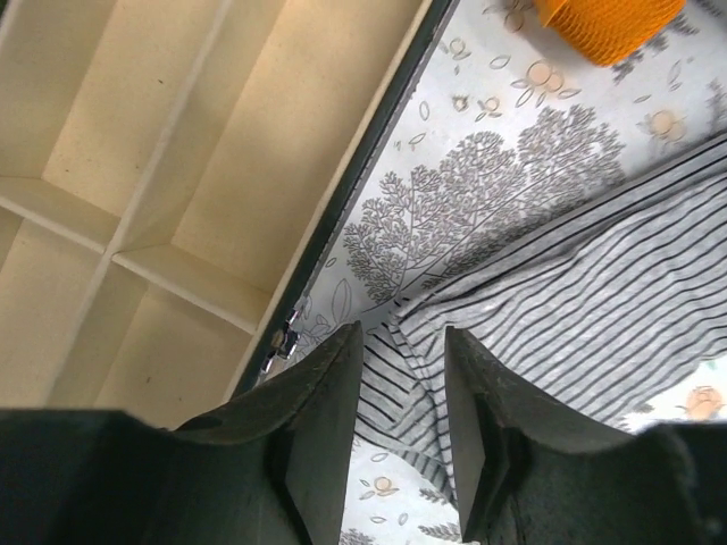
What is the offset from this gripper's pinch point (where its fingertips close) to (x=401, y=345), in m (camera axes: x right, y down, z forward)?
(0.006, 0.011, 0.063)

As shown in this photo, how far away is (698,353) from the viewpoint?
21.6 centimetres

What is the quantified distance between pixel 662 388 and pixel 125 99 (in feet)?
0.898

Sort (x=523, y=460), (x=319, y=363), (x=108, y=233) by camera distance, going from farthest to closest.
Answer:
(x=108, y=233) → (x=319, y=363) → (x=523, y=460)

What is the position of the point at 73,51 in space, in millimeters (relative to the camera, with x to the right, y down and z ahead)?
(-111, -85, 197)

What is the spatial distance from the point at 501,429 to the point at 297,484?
3.1 cm

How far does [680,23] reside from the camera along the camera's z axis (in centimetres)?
19.9

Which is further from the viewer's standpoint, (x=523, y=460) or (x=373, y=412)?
(x=373, y=412)

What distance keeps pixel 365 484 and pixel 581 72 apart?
214 mm

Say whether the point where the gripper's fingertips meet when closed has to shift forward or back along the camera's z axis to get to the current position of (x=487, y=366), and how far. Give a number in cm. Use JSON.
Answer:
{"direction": "back", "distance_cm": 4.6}

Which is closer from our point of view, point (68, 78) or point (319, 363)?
point (319, 363)

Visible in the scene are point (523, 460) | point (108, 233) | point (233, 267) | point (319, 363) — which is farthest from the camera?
point (233, 267)

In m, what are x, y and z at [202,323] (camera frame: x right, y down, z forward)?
(-0.071, 0.023, 0.224)

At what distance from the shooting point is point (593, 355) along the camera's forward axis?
0.217 metres

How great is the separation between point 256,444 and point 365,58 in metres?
0.182

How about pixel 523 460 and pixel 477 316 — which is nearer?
pixel 523 460

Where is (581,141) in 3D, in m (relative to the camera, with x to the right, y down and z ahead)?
(0.097, -0.058, 0.209)

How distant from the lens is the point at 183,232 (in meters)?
0.219

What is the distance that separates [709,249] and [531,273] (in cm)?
8.0

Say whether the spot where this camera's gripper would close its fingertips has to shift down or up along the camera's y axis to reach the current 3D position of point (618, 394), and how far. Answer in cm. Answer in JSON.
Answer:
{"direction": "down", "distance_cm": 3.8}

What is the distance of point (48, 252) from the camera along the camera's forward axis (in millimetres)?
222

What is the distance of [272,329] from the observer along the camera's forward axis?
177 millimetres

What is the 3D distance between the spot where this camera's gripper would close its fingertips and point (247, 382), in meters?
0.065

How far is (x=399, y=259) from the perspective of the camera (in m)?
0.220

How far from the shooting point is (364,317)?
0.737 ft

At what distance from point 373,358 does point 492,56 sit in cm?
14.0

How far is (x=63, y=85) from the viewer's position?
0.202 metres
